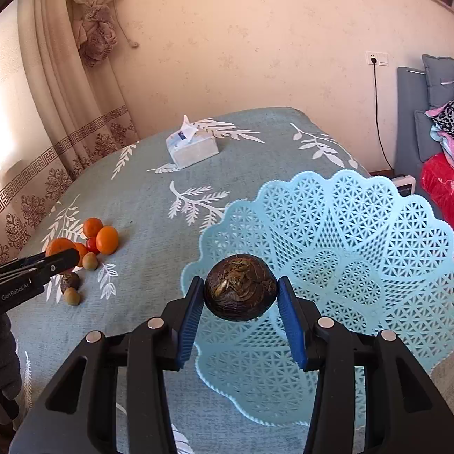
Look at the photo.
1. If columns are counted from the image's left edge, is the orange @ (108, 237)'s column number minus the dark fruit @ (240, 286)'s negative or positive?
Negative.
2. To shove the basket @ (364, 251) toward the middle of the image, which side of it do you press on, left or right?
Right.
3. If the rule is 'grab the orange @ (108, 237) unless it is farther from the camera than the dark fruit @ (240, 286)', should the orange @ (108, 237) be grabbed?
No.
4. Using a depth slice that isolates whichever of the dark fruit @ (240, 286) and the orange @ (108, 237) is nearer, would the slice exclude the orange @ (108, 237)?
Yes.
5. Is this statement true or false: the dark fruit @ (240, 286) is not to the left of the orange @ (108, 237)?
True.
